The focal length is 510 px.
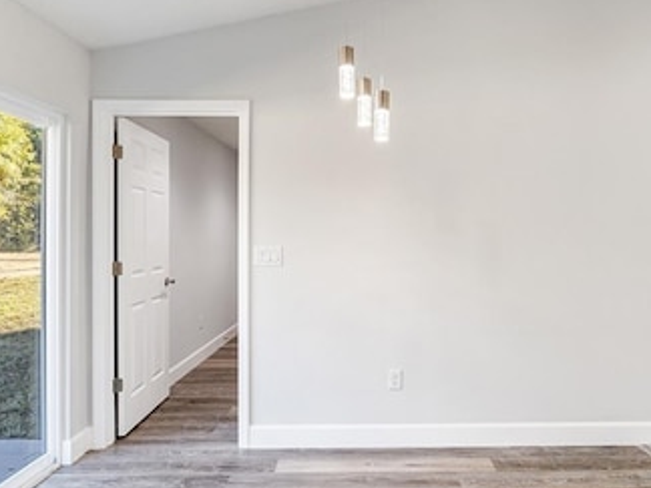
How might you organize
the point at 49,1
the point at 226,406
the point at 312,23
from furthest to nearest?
the point at 226,406
the point at 312,23
the point at 49,1

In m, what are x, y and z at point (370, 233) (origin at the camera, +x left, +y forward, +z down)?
(-0.30, 3.12, -0.06)

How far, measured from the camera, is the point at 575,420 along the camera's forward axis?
119 inches

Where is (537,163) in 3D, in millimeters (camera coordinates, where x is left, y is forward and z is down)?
(-1323, 3025, -497)

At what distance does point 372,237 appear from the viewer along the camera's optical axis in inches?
123

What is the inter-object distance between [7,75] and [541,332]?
3.16 m

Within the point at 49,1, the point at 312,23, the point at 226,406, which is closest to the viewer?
the point at 49,1

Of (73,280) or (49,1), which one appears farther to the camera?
(73,280)

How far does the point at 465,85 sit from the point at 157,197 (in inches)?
91.5

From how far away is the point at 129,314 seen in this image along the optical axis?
136 inches

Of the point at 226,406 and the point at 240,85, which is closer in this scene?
the point at 240,85

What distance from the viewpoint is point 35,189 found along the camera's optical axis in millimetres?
2967

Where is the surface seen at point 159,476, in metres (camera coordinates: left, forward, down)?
(0.86, 2.85, 1.25)

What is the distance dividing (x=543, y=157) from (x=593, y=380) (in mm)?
1414

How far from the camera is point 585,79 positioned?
118 inches

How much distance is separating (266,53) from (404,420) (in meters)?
2.40

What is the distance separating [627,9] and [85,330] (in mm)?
3850

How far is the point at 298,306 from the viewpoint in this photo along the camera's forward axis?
10.4 ft

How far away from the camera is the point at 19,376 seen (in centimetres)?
289

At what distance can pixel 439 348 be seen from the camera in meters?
3.09

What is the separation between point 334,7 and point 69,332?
8.08ft

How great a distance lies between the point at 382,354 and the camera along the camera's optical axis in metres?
3.12

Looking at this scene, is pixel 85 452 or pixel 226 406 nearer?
pixel 85 452
